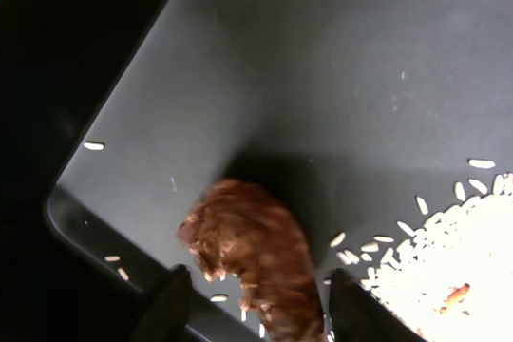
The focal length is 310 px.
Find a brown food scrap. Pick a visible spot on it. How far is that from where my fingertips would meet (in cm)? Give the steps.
Where the fingertips would meet: at (258, 281), depth ≈ 9.5 cm
Brown food scrap: at (245, 249), depth ≈ 8.9 cm
Ahead = object depth − fingertip depth = 8.9 − 9.5 = -0.6 cm
Right of the fingertips ≈ -0.4 cm
Down from the fingertips ≈ -1.1 cm
Distance = √(ahead² + right² + down²) = √((-0.6)² + (-0.4)² + (-1.1)²) = 1.3 cm
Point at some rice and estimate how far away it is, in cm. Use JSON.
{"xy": [498, 237], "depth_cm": 10.0}
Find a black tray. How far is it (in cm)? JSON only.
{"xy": [355, 104], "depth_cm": 9.3}
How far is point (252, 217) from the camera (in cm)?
9.2
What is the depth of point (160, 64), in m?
0.10
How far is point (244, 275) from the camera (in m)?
0.09
